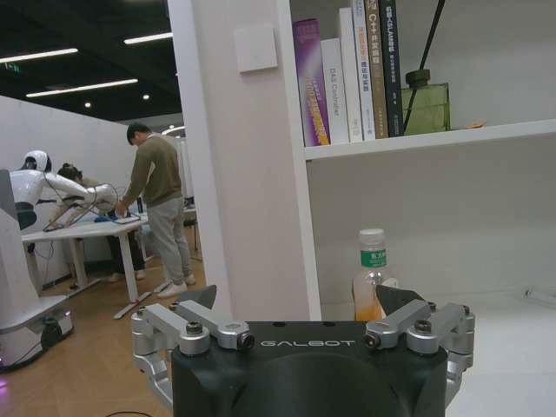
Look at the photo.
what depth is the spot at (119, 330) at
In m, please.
2.572 m

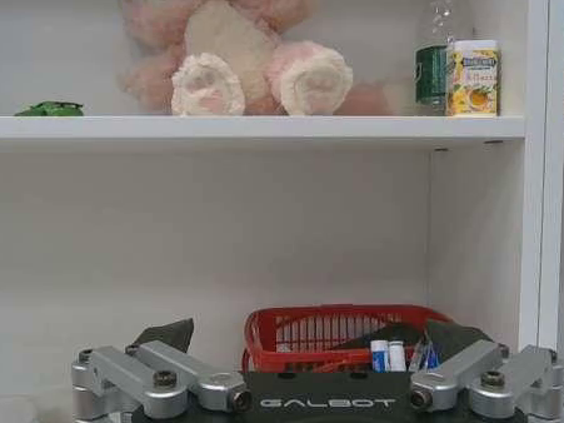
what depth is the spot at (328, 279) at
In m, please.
0.677 m

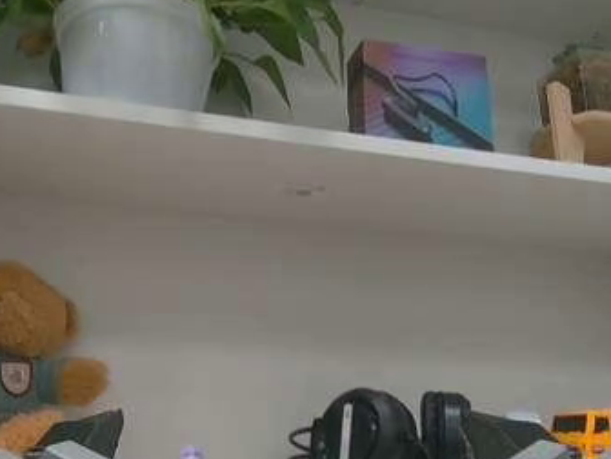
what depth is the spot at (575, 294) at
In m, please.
1.035 m

